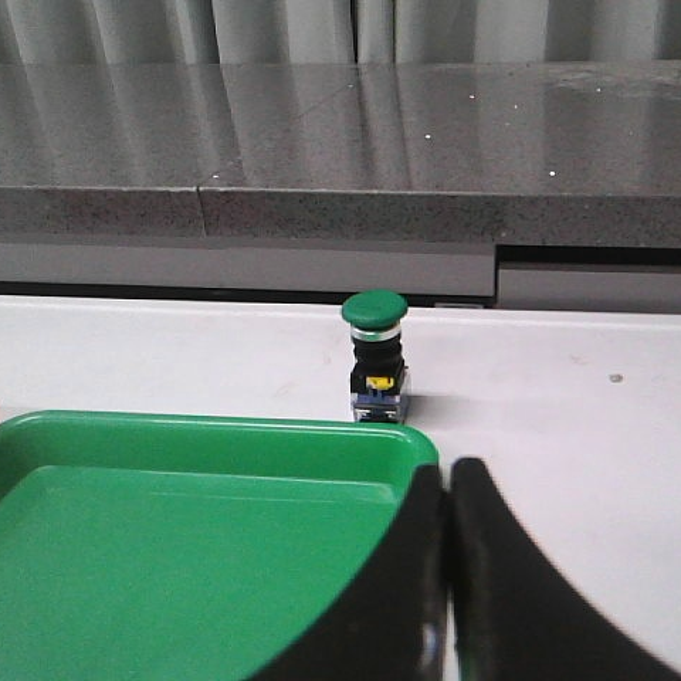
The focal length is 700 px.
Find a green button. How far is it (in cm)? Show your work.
Position in the image: (372, 311)
Edges: (342, 309), (406, 309)
Size in the image = 406 - 342 = 64 px
True size ~ 3.6 cm
Depth = focal length * true size / size in the image = 700 * 3.6 / 64 = 39.4 cm
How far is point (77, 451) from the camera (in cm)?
39.4
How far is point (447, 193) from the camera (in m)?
0.503
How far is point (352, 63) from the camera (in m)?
1.046
